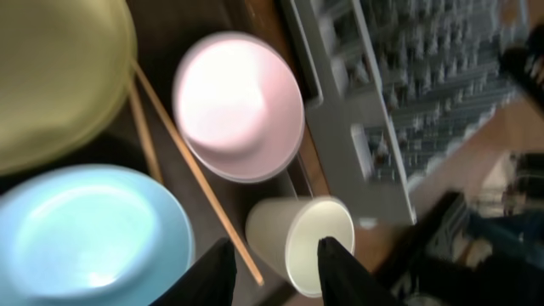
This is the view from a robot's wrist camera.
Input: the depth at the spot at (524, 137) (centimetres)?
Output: 78.2 cm.
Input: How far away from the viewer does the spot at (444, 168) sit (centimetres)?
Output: 51.9 cm.
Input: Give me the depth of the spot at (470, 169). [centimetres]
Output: 58.5 cm.
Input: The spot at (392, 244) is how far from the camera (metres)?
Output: 0.418 m.
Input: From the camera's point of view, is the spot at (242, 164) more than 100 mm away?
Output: Yes.
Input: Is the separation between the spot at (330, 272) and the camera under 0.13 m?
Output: Yes.
